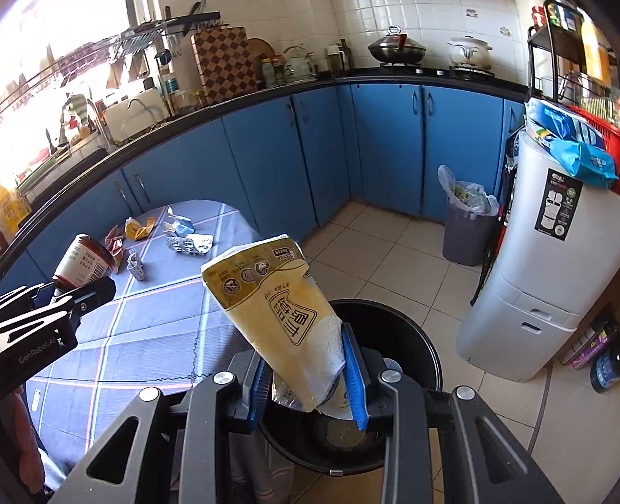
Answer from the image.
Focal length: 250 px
the point at [143, 220] z distance from camera	51.4 centimeters
distance camera to the point at [290, 314]	9.6 centimeters
the point at [288, 57] camera depth	123.0 centimeters
the point at [385, 116] z-depth	106.7 centimeters
straight-line distance the point at [119, 176] to the point at [513, 312]	113.0 centimeters
the point at [513, 312] farther than the point at [281, 469] by	18.0 centimeters
the point at [119, 176] range from camera	53.2 centimeters
the point at [290, 314] to the point at [288, 57] dist	169.8 centimeters
